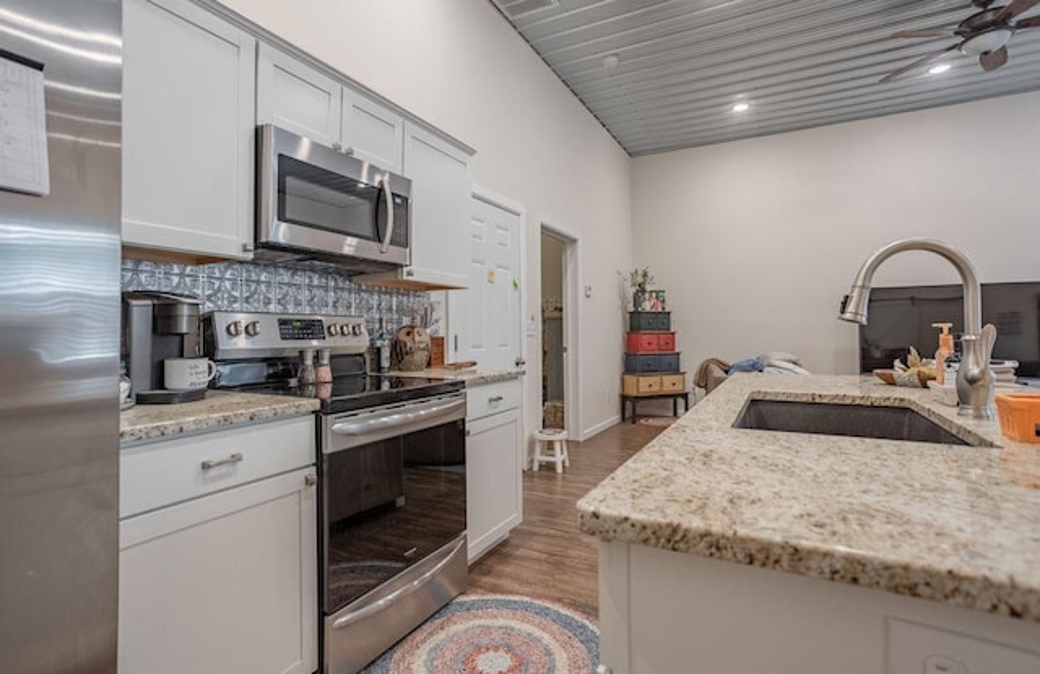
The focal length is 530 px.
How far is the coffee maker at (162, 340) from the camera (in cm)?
154.9
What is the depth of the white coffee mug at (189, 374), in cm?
152.6
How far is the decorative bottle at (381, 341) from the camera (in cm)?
263.9
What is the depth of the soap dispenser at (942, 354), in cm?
159.8
